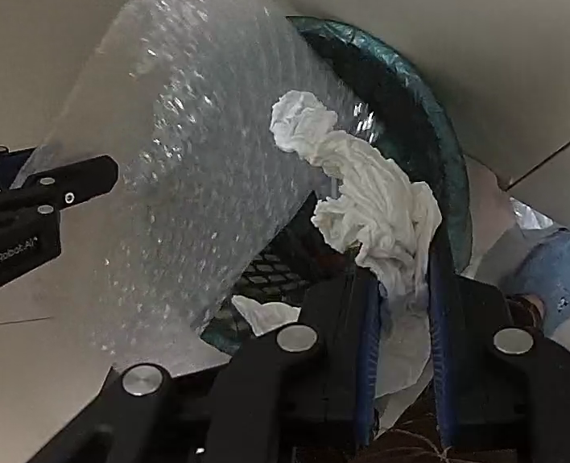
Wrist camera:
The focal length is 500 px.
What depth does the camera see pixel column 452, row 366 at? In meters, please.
0.076 m
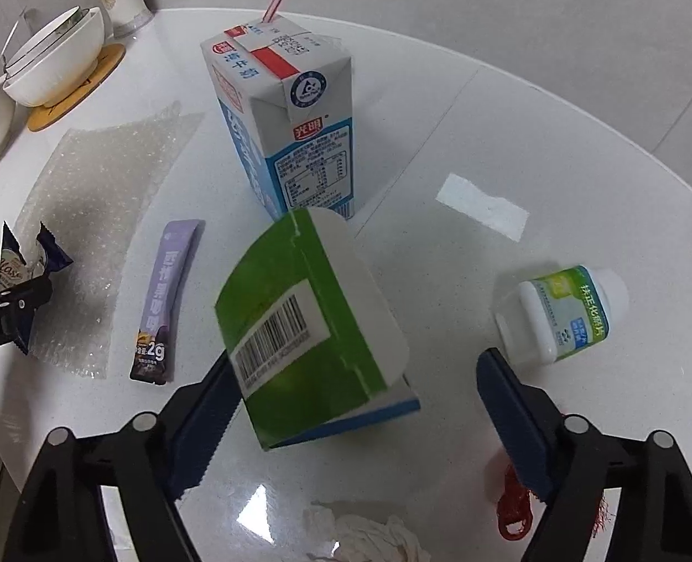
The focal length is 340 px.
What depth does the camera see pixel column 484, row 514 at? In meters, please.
0.134 m
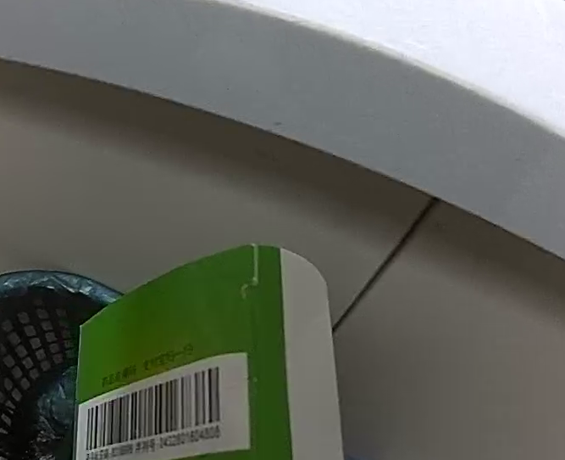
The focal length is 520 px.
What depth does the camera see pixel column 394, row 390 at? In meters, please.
0.352 m
